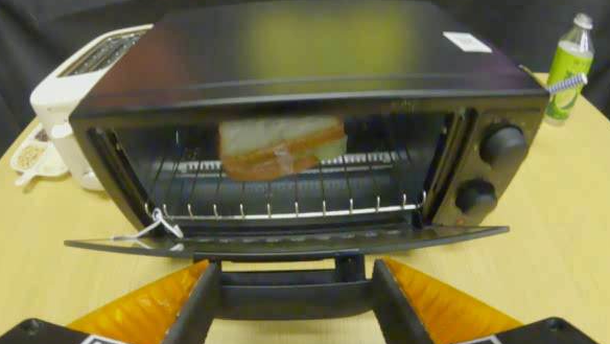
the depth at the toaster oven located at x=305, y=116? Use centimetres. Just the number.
16.7

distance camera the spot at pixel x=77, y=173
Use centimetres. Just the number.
31.8

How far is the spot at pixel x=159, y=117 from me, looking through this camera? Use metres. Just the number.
0.164

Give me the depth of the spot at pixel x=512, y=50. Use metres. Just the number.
0.612

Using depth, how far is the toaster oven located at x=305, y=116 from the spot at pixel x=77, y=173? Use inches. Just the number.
11.8

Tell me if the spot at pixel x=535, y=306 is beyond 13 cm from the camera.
Yes.

